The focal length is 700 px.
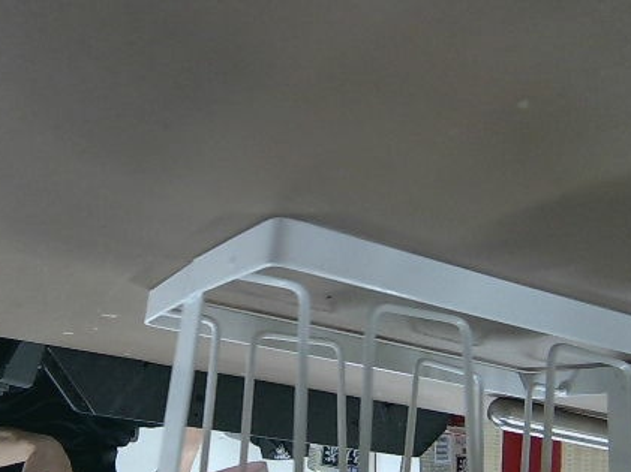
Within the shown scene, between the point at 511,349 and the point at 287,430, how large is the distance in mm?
316

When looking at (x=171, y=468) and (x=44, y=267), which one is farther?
(x=44, y=267)

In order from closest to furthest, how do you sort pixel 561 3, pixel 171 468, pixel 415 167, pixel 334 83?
pixel 561 3 → pixel 334 83 → pixel 415 167 → pixel 171 468

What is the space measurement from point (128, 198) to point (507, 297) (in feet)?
0.406

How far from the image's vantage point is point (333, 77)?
125 mm

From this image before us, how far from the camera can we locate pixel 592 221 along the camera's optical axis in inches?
6.93

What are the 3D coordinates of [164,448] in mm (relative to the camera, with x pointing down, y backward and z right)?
(72, -230, -51)

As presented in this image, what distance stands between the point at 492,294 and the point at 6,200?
154 millimetres

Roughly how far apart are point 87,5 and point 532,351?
274 mm

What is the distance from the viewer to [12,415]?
4.841ft

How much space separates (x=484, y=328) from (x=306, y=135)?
174mm

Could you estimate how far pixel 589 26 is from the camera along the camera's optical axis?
10.6cm

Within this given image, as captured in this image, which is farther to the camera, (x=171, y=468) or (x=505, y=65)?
(x=171, y=468)

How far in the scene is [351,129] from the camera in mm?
143

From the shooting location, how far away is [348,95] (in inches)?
5.14

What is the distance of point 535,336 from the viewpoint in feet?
0.966

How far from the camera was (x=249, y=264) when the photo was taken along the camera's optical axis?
0.667 feet

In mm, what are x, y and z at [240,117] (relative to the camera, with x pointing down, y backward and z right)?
(-24, -143, -15)

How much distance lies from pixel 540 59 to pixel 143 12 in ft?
0.209

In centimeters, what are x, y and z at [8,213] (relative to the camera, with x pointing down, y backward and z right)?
(-0.7, -22.0, -9.8)

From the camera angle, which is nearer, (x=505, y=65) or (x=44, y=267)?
(x=505, y=65)

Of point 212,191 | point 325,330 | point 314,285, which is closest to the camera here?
point 212,191

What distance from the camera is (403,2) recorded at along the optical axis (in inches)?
4.11
